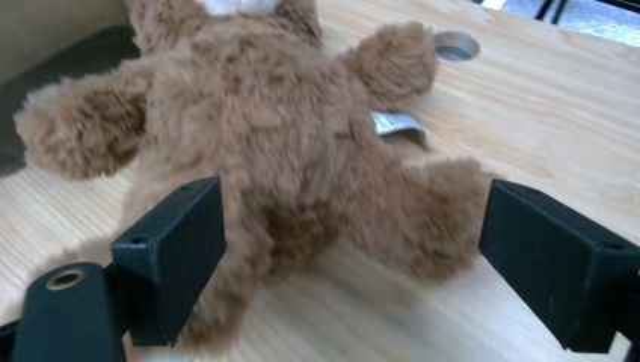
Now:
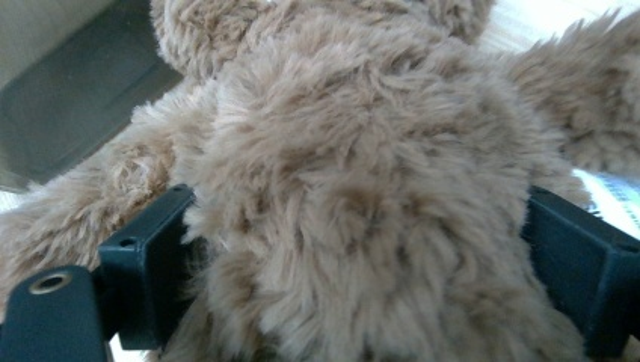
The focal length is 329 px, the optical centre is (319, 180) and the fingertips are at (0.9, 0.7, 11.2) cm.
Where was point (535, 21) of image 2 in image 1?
[345, 41]
